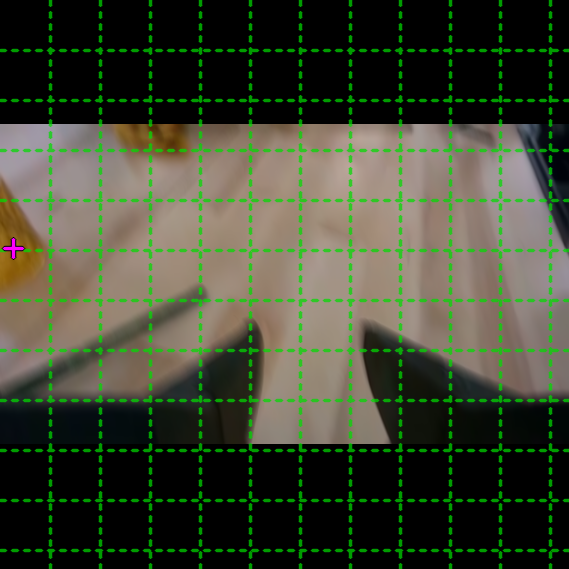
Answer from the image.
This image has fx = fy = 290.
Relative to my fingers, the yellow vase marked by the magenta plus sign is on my left.
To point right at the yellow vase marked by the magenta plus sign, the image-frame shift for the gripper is up.
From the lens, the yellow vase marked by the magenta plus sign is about 18.0 cm away.
